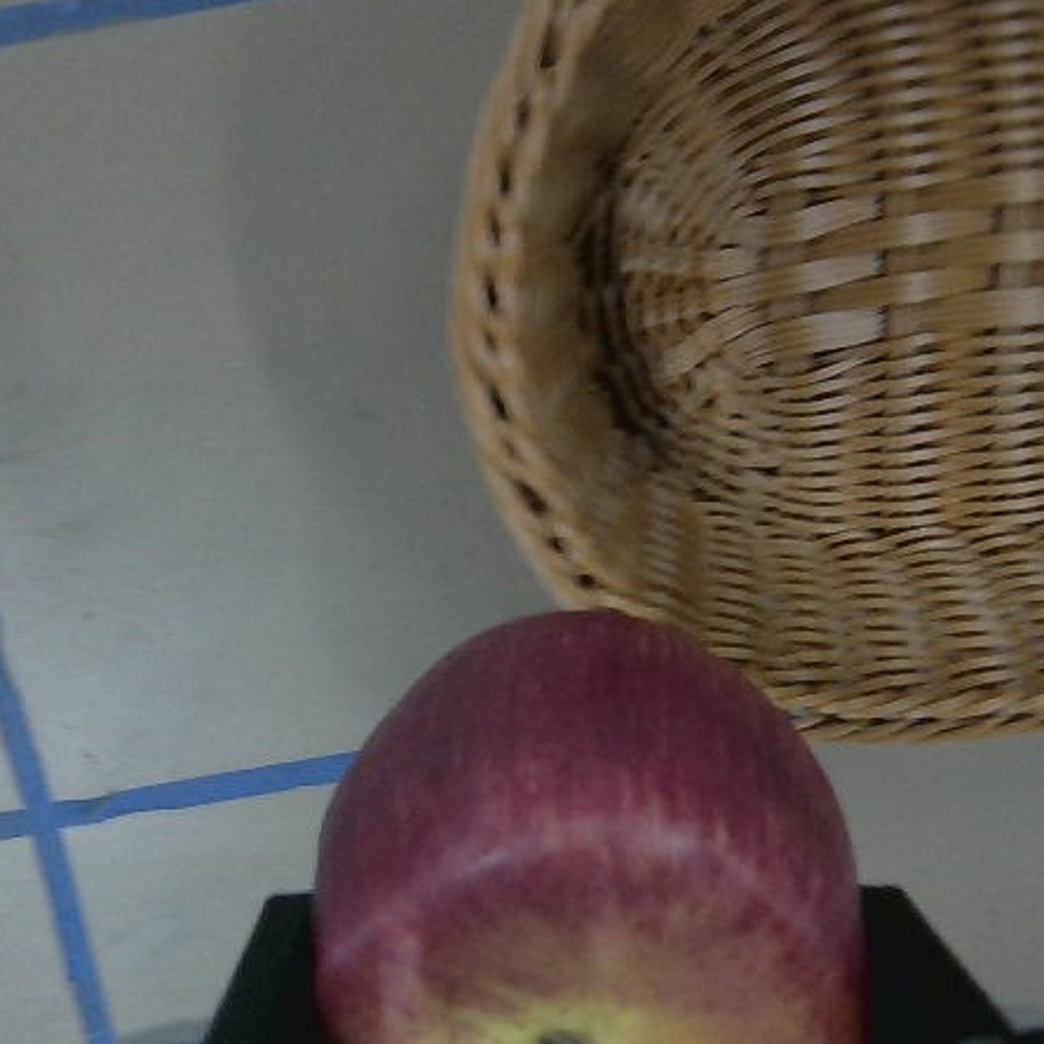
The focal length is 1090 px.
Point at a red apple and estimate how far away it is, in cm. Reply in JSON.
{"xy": [585, 897], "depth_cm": 12.5}
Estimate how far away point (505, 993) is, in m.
0.127
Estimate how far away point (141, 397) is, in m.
0.328
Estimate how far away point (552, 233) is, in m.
0.287
